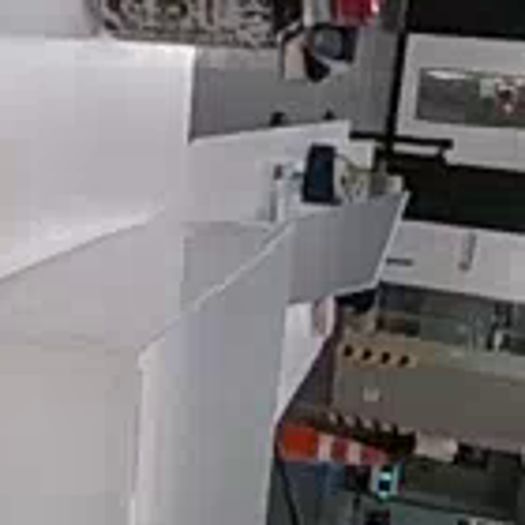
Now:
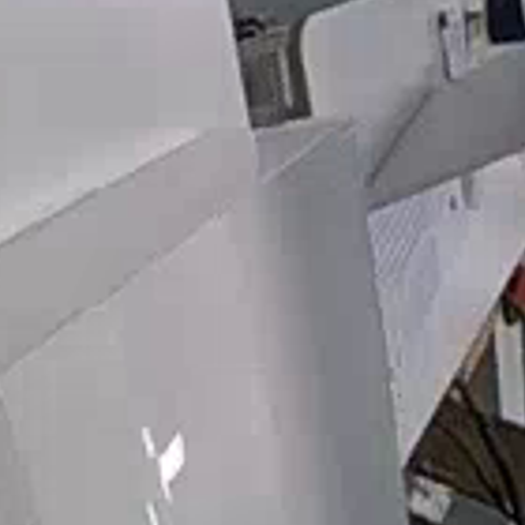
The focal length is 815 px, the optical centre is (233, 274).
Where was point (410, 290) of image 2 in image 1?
hidden
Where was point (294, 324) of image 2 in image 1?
[194, 395]
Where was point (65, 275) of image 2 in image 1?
[133, 296]
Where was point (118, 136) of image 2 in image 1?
[113, 199]
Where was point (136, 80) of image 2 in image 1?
[131, 157]
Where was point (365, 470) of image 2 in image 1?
out of view
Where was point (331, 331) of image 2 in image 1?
[229, 406]
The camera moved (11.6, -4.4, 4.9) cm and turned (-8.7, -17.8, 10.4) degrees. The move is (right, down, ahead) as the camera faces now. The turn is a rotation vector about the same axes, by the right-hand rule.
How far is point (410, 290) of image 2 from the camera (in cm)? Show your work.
Same point in image 1: hidden, so can't triangulate
Estimated depth ≈ 105.4 cm
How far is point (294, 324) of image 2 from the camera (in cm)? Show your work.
Same point in image 1: (194, 395)
Lens distortion: small
Corrected for the turn = (194, 395) rotated by (8.7, 17.8, -10.4) degrees = (462, 254)
Shift in x = 462 − 294 = 168 px
Pixels from centre = 462 − 233 = 229 px
Depth = (focal length × move right − pixels from centre × move ahead) ÷ shift = (815 × 11.6 − 229 × 4.9) ÷ 168 = (9454 − 1122.1) ÷ 168 = 8331.9 ÷ 168 = 49.6 cm
